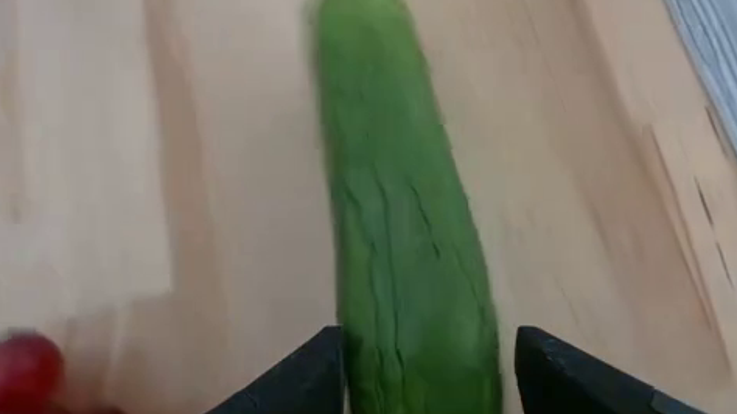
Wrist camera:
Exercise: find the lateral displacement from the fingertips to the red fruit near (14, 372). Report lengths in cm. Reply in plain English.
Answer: About 9.4 centimetres left, I think.
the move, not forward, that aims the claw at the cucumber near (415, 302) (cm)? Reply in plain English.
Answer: The offset is 0.5 centimetres left and 0.8 centimetres up.
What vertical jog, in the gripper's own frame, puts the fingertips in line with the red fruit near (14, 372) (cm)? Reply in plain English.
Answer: Shift 0.8 centimetres down to line up.
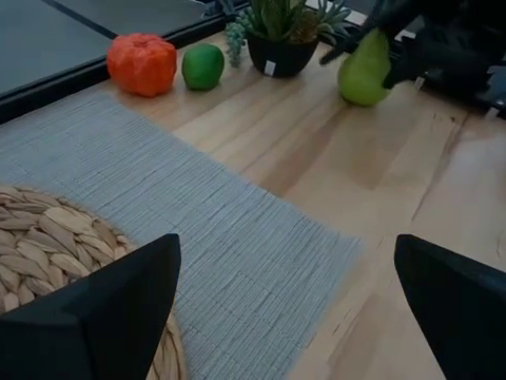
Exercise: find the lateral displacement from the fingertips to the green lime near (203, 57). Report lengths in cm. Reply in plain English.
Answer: About 8.1 centimetres left, I think.
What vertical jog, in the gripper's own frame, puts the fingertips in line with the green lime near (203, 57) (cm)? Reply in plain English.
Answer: Shift 6.9 centimetres up to line up.
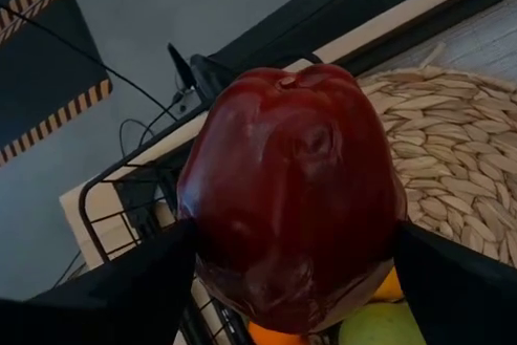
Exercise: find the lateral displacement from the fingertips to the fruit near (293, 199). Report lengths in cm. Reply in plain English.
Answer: About 0.4 centimetres left, I think.
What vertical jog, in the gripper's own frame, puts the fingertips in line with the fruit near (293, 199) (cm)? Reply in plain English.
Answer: Shift 2.1 centimetres up to line up.
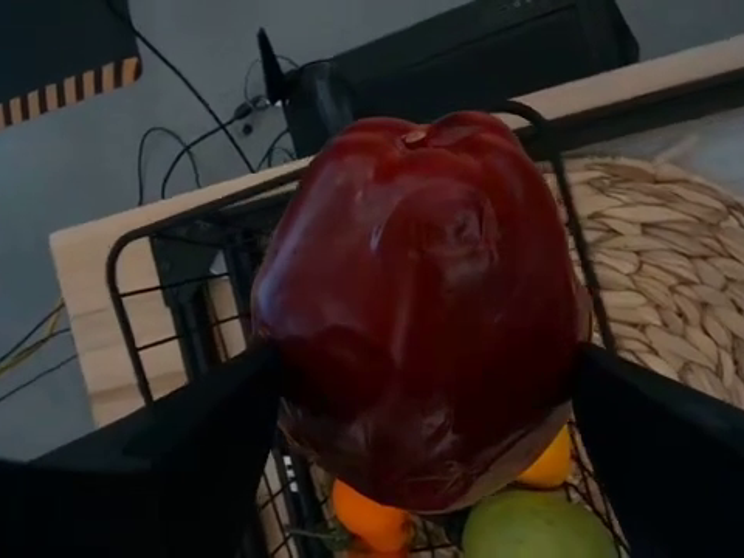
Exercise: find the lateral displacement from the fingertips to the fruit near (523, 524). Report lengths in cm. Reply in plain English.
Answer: About 5.8 centimetres right, I think.
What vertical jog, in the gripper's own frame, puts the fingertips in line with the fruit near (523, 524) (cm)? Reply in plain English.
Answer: Shift 14.4 centimetres down to line up.
